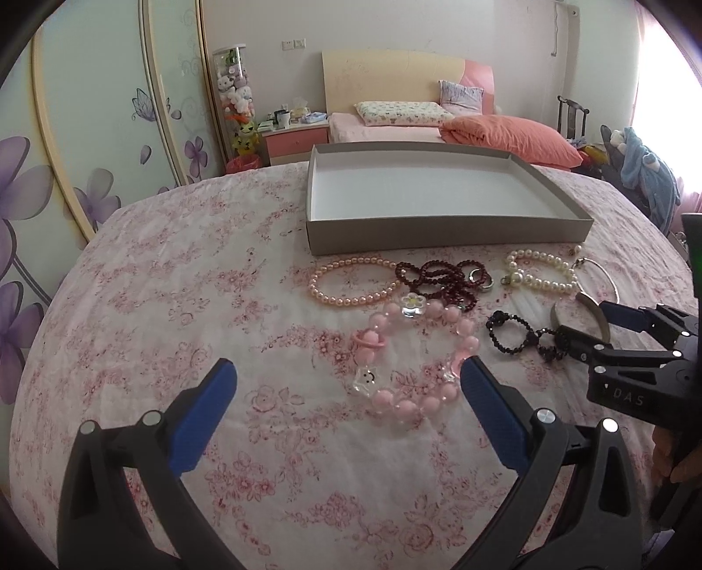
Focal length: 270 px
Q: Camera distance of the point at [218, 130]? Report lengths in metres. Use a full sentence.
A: The point at [218, 130] has a depth from the camera of 1.721 meters.
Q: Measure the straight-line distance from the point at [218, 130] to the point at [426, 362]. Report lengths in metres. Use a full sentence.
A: The 3D distance between the point at [218, 130] and the point at [426, 362] comes to 2.320 meters.
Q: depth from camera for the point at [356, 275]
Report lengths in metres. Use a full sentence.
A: The point at [356, 275] is at a depth of 0.213 meters.
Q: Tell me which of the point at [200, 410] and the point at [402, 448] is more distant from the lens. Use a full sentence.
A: Between the point at [200, 410] and the point at [402, 448], the object deeper in the scene is the point at [402, 448].
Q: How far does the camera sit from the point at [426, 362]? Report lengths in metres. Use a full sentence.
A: The point at [426, 362] lies at roughly 0.159 meters from the camera.
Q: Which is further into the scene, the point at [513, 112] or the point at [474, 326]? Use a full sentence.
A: Checking the point at [513, 112] against the point at [474, 326], the farther from the camera turns out to be the point at [513, 112].
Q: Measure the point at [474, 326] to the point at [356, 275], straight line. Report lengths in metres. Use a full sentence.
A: The point at [474, 326] and the point at [356, 275] are 0.098 meters apart.
